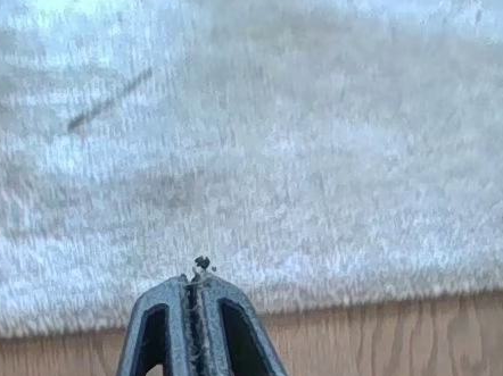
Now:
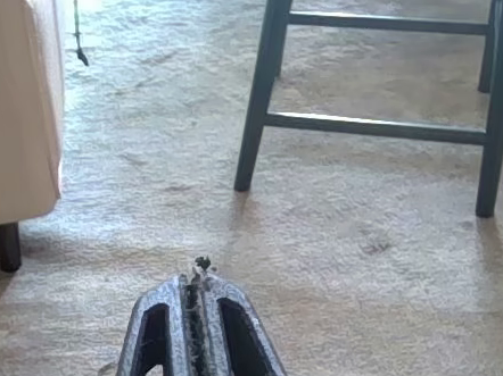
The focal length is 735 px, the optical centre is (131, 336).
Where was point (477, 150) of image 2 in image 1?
out of view
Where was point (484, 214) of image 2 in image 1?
out of view
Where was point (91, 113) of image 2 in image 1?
out of view
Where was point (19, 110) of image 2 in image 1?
out of view
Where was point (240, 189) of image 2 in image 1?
out of view
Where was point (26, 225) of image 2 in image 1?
out of view
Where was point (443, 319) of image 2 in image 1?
[493, 58]
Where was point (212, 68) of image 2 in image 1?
out of view
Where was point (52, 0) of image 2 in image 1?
out of view
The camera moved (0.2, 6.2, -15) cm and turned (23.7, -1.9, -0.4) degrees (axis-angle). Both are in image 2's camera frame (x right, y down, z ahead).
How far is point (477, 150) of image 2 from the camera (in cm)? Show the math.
Same point in image 1: out of view, so can't triangulate
Depth ≈ 119.2 cm
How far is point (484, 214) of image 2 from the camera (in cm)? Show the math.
Same point in image 1: out of view, so can't triangulate
Depth ≈ 108.7 cm
